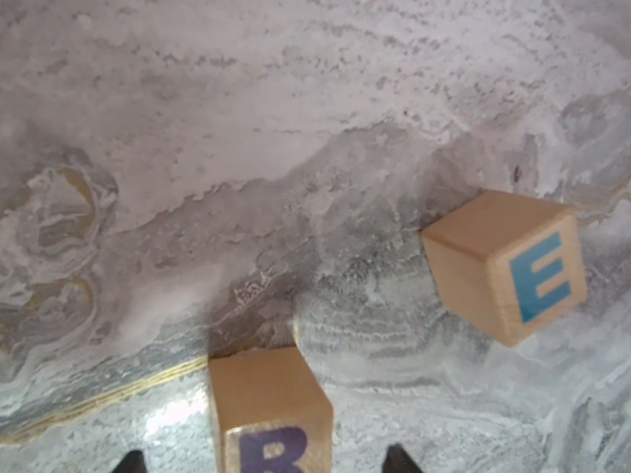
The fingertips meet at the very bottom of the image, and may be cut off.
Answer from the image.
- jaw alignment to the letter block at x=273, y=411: 0.2 centimeters to the right; 0.6 centimeters up
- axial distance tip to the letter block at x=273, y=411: 1.0 centimeters
